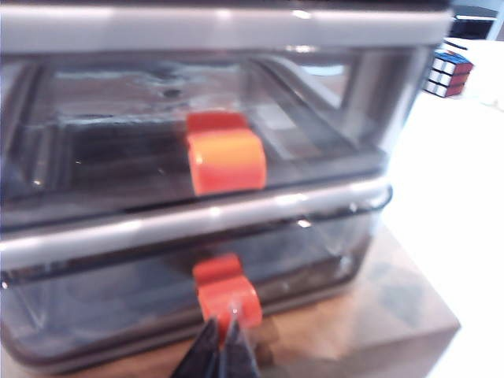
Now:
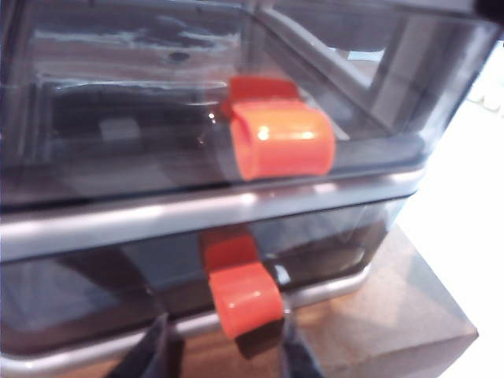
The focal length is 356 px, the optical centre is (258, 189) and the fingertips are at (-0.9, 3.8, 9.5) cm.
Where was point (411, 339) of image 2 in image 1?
[395, 334]
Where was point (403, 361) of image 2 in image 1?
[390, 355]
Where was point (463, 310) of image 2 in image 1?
[447, 305]
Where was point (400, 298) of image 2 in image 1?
[388, 299]
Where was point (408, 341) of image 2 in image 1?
[392, 335]
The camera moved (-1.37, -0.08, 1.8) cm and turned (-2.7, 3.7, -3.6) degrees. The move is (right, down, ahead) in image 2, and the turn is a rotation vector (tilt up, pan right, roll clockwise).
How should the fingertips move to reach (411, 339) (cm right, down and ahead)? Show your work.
Same point in image 1: (395, 334)
Lens distortion: small
Without the rotation = (395, 334) rotated by (2.7, -3.7, 3.6) degrees = (359, 319)
Disparity in x = 359 - 411 = -52 px
Pixels from centre = 359 - 258 = 101 px
Depth = (focal length * move right - pixels from centre * move ahead) / disparity = (356 * (-1.37) - 101 * 1.8) / (-52) = (-487.72 - 181.8) / (-52) = -669.52 / (-52) = 12.9 cm
Right of the camera = (x - centre x) * depth / focal length = (411 - 258) * 12.9 / 356 = 5.5 cm
Down from the camera = (y - centre y) * depth / focal length = (339 - 189) * 12.9 / 356 = 5.4 cm
From the fingertips = (right, down, depth) - fingertips = (5.5, 5.4, 12.9) - (-0.9, 3.8, 9.5) = (6.4, 1.6, 3.4) cm
Between the fingers? no
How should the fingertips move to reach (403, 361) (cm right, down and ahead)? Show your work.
Same point in image 1: (390, 355)
Lens distortion: small
Without the rotation = (390, 355) rotated by (2.7, -3.7, 3.6) degrees = (352, 339)
Disparity in x = 352 - 403 = -51 px
Pixels from centre = 352 - 258 = 94 px
Depth = (focal length * move right - pixels from centre * move ahead) / disparity = (356 * (-1.37) - 94 * 1.8) / (-51) = (-487.72 - 169.2) / (-51) = -656.92 / (-51) = 12.9 cm
Right of the camera = (x - centre x) * depth / focal length = (403 - 258) * 12.9 / 356 = 5.3 cm
Down from the camera = (y - centre y) * depth / focal length = (361 - 189) * 12.9 / 356 = 6.2 cm
From the fingertips = (right, down, depth) - fingertips = (5.3, 6.2, 12.9) - (-0.9, 3.8, 9.5) = (6.2, 2.4, 3.4) cm
Between the fingers? no
